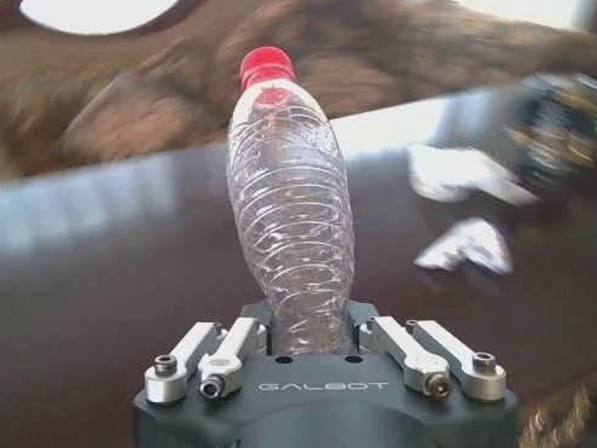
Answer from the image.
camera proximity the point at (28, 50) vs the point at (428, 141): point at (428, 141)
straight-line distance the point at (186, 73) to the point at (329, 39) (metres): 0.47
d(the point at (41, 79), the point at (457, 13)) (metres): 1.32
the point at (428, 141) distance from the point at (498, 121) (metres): 0.11
